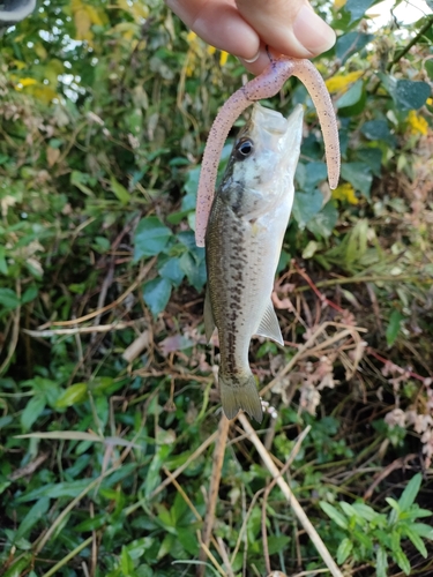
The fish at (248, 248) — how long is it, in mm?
roughly 120 mm
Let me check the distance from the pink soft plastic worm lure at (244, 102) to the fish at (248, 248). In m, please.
roughly 0.055 m
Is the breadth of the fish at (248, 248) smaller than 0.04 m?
yes
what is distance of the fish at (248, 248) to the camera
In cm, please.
roughly 29.7 cm
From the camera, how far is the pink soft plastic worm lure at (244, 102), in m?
roughly 0.287 m
